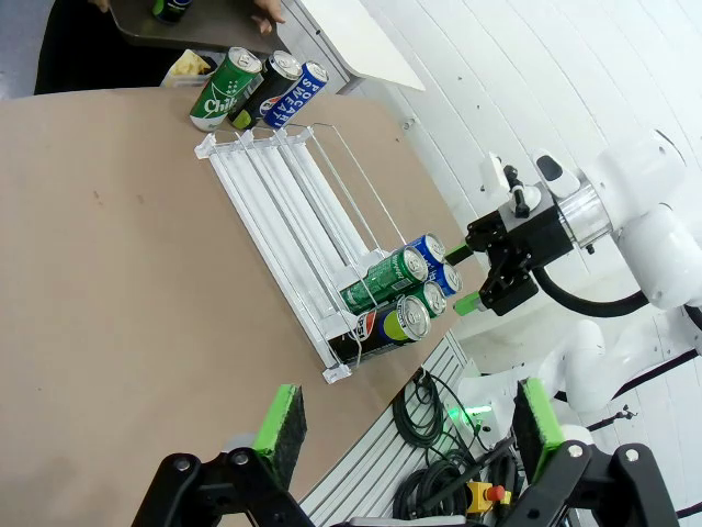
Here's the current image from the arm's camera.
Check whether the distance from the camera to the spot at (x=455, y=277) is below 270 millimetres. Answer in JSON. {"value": false}
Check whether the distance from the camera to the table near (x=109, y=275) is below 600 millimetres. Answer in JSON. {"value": true}
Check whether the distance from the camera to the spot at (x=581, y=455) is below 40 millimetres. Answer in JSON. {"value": false}
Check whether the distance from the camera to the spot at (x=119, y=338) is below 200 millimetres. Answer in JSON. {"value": false}
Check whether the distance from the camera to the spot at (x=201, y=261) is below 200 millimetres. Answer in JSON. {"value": false}
